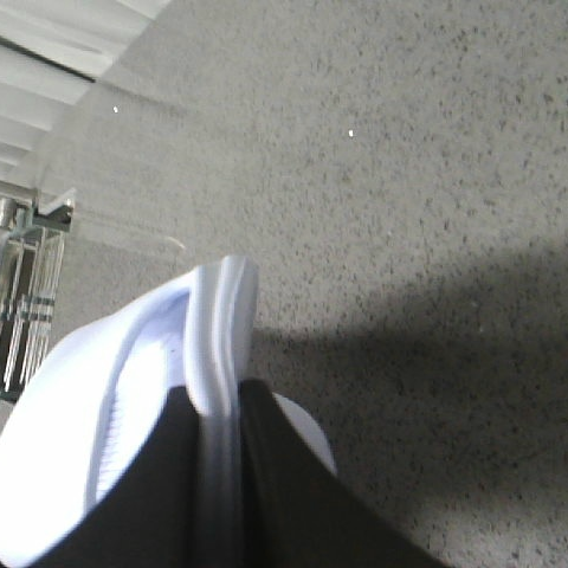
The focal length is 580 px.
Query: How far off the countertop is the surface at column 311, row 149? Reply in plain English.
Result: Measured up from the countertop, the surface at column 311, row 149 is at 0 mm.
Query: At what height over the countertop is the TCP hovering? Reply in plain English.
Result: The fingertips are 163 mm off the countertop.
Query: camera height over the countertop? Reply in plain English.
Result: The lens's height over the countertop is 229 mm.
